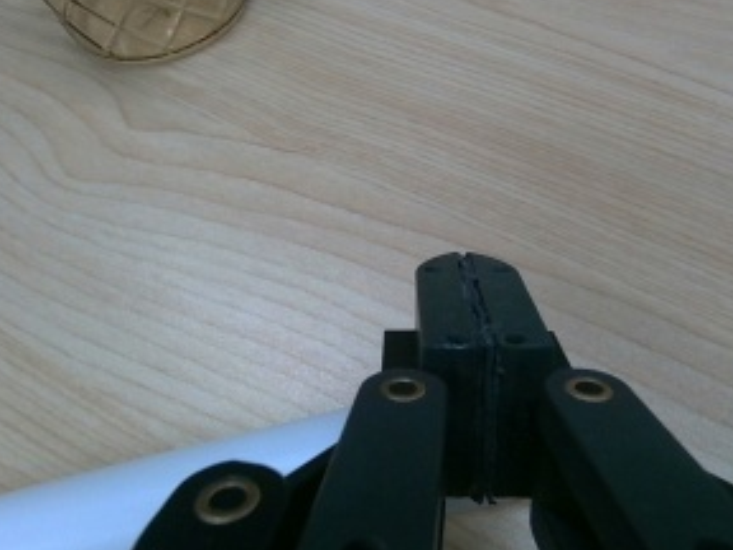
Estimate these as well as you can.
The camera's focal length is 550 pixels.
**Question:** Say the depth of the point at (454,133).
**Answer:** 16.8 cm.

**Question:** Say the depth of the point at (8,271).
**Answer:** 16.7 cm.

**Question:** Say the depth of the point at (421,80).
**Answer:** 18.1 cm.

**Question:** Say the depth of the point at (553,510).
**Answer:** 7.2 cm.

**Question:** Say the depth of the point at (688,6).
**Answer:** 18.1 cm.

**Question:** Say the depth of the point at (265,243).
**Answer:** 15.8 cm.

